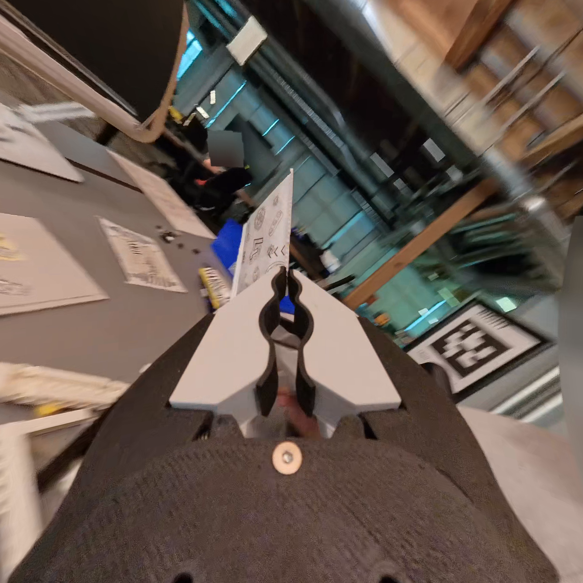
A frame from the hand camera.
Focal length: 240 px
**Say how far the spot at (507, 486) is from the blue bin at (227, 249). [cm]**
It comes to 68.8 cm.

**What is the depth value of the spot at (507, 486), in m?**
The depth is 0.268 m.

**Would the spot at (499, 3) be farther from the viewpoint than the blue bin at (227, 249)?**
yes

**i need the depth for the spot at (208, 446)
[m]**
0.052 m, roughly.

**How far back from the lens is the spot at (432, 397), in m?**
0.066 m.

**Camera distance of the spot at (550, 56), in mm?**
The camera is 2011 mm from the spot at (550, 56).

